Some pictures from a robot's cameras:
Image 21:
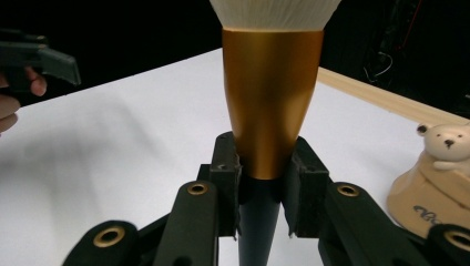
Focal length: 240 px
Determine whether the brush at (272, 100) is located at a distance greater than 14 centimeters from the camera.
No.

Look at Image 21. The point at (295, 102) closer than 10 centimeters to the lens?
Yes.

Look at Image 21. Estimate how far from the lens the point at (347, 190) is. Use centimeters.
About 6.9 centimeters.

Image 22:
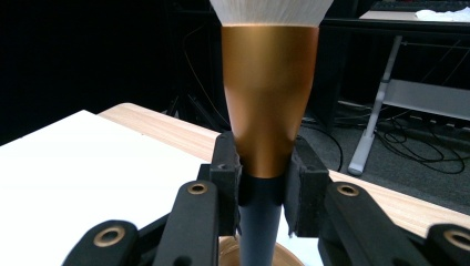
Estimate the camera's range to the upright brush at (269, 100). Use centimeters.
About 6.9 centimeters.

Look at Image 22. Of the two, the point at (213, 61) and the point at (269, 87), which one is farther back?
The point at (213, 61).

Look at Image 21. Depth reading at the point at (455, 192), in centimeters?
About 16.2 centimeters.

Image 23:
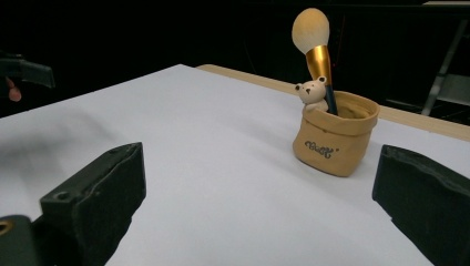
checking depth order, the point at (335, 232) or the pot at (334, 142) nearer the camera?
The point at (335, 232).

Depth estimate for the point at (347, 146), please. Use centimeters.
About 25.1 centimeters.

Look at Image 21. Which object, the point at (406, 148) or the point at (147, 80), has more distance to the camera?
The point at (147, 80).

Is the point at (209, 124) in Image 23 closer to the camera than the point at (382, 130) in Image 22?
Yes.

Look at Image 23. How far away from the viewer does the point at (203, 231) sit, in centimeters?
About 22.7 centimeters.

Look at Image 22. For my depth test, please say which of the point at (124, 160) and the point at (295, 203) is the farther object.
The point at (124, 160).

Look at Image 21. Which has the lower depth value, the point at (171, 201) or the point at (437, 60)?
The point at (171, 201).

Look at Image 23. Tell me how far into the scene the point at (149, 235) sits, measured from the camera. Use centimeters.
About 22.6 centimeters.

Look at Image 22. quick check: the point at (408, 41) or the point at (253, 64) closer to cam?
The point at (253, 64).

